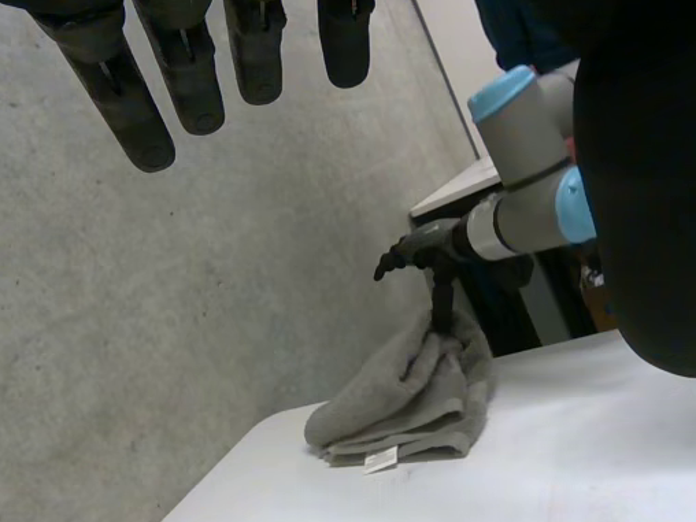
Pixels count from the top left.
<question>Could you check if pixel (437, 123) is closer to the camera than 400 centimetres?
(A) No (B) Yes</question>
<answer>(B) Yes</answer>
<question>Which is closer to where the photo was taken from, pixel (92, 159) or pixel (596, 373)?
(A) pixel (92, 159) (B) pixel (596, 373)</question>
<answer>(B) pixel (596, 373)</answer>
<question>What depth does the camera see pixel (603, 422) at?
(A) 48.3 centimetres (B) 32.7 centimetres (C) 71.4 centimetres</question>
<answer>(A) 48.3 centimetres</answer>
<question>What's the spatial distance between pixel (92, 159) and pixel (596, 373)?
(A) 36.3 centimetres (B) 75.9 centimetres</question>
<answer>(B) 75.9 centimetres</answer>
